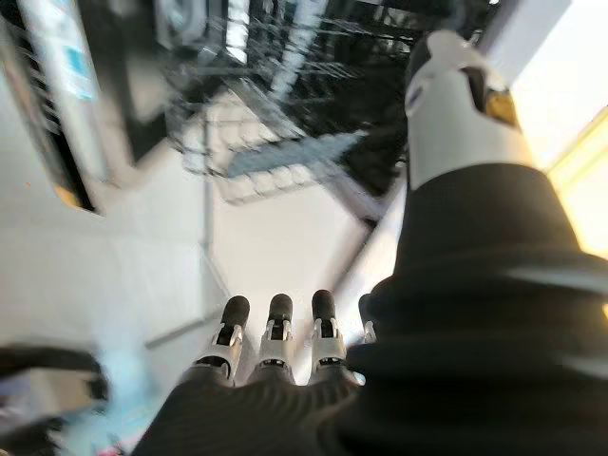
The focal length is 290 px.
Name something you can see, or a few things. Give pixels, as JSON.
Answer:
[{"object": "rack", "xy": [276, 142]}]

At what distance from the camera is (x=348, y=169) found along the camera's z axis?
1.619 feet

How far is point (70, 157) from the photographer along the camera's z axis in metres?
0.33

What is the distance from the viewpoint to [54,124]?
297mm

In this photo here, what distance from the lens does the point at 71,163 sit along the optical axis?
332mm

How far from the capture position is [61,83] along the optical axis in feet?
0.89

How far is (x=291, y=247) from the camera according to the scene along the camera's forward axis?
689 millimetres

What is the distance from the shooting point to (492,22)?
271 millimetres

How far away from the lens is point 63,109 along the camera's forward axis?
28.6cm
